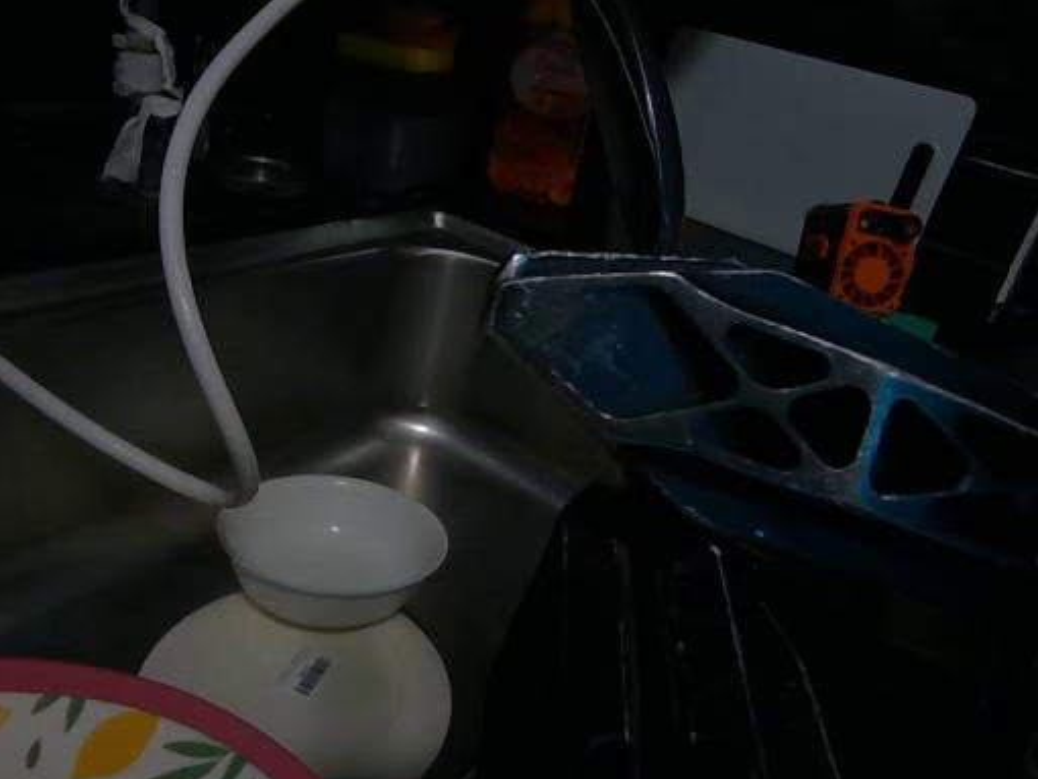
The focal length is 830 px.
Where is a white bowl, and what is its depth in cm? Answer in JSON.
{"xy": [340, 548], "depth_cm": 52.5}
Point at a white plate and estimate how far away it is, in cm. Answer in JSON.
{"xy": [298, 678], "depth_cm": 46.2}
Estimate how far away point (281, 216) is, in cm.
58.1
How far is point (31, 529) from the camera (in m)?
0.46
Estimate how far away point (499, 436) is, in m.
0.67
